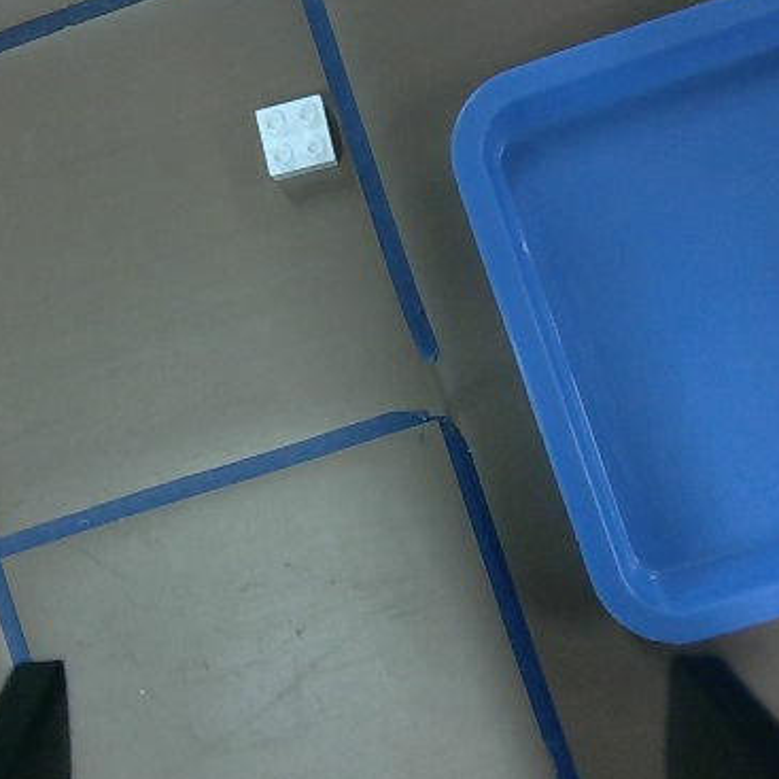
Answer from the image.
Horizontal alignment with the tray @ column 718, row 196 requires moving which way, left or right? Right for the tray @ column 718, row 196.
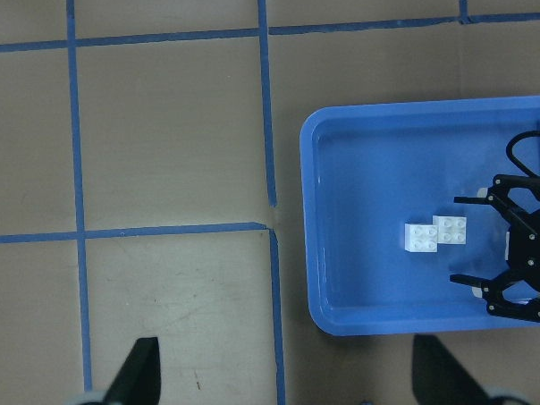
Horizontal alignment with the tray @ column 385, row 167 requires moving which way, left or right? Right for the tray @ column 385, row 167.
